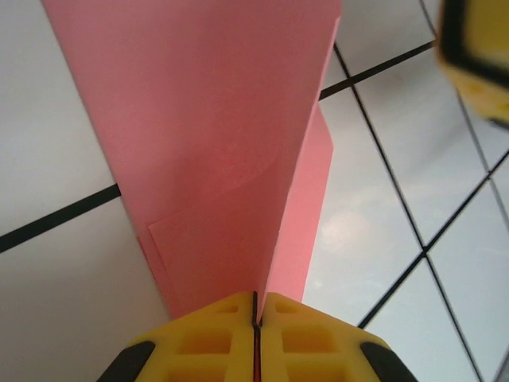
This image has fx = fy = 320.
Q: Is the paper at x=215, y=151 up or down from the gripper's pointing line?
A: up
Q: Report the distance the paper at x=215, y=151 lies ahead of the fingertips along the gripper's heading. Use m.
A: 0.043
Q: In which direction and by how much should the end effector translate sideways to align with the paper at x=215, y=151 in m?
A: left by 0.016
